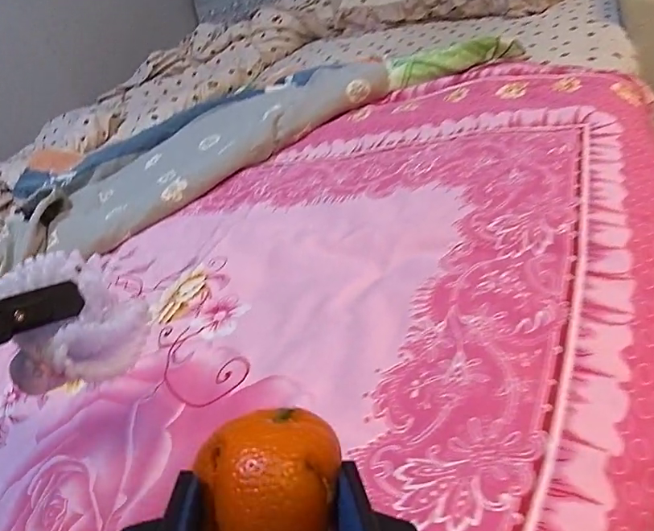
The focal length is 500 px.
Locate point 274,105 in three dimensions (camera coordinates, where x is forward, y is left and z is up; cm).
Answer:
(88.2, 8.9, 29.8)

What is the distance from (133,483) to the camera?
0.333 meters

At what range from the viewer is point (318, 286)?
471mm

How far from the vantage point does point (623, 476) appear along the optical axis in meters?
0.226

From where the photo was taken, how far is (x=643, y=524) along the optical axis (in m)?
0.208

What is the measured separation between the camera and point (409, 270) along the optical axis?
430 millimetres

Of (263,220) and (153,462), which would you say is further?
(263,220)

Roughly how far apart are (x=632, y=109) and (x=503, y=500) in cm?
54.7

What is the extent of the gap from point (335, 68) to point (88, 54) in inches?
61.00

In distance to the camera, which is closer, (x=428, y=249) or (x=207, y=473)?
(x=207, y=473)

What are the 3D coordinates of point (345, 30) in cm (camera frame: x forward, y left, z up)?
(164.2, -8.8, 84.9)

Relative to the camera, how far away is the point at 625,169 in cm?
42.9

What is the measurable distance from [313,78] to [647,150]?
703 millimetres

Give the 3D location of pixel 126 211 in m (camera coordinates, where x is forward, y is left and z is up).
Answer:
(0.781, 0.330, 0.099)

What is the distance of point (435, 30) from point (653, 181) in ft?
3.773

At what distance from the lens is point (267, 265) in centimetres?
53.6

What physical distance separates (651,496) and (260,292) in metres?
0.399

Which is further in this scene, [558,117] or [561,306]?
[558,117]

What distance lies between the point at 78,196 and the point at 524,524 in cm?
94.7

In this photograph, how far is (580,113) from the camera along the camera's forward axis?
1.755ft

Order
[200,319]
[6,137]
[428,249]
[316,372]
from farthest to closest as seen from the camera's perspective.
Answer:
[6,137] → [200,319] → [428,249] → [316,372]

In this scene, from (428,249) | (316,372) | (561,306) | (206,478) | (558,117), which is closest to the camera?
(206,478)

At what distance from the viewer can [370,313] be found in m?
0.406
